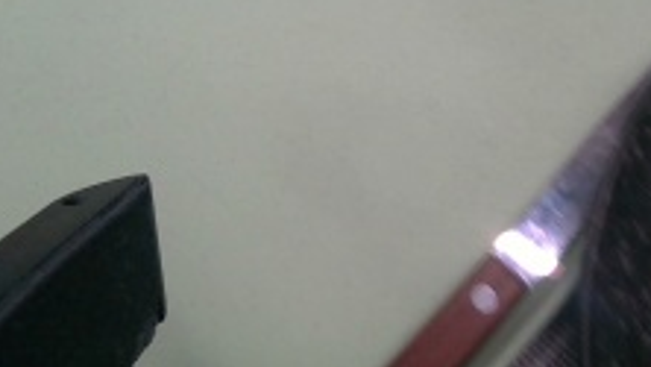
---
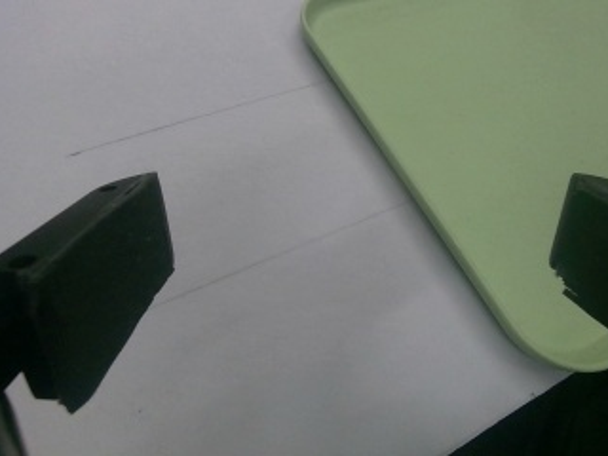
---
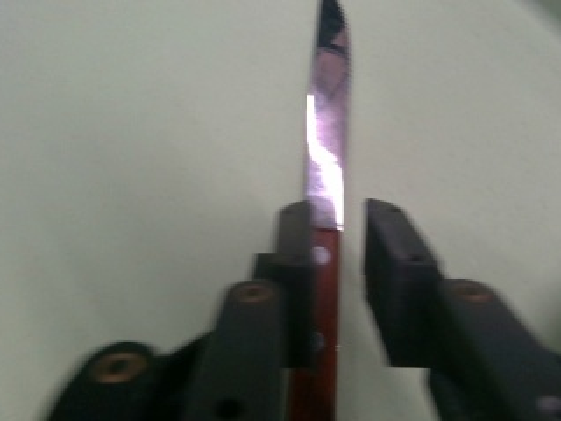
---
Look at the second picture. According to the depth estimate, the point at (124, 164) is 217 mm from the camera.
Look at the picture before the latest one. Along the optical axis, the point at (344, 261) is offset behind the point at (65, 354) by 136 mm.
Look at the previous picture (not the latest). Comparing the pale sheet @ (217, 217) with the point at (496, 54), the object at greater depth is the point at (496, 54).
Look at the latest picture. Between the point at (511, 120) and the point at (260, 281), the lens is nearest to the point at (260, 281).
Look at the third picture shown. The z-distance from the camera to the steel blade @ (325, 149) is 145 mm.
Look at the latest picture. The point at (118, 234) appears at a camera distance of 150 mm.
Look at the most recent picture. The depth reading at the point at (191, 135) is 156 mm.
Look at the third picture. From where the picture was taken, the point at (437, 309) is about 68 mm away.
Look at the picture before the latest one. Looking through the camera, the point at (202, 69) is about 248 mm away.
